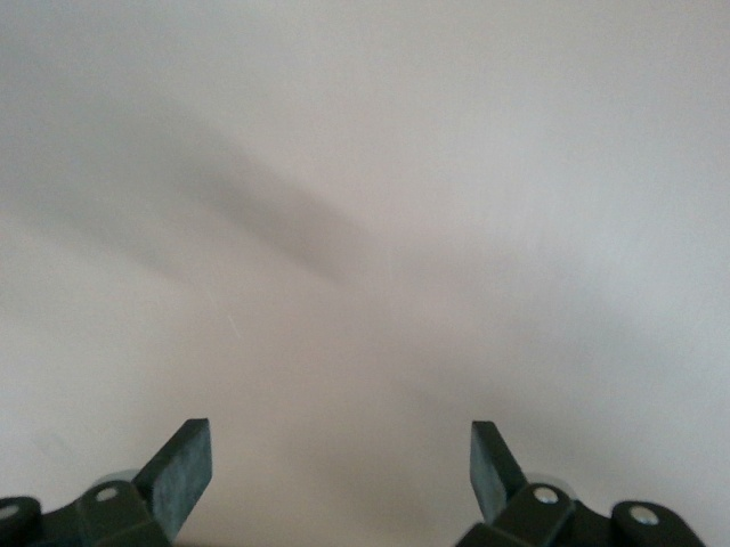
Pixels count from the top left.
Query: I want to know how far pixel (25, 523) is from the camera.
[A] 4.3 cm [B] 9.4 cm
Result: B
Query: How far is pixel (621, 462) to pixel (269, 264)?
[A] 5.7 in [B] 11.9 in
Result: B
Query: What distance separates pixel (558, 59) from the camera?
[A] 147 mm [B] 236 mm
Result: B
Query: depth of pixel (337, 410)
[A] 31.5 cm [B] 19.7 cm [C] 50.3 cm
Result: A
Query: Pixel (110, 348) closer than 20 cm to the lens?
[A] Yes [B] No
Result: B
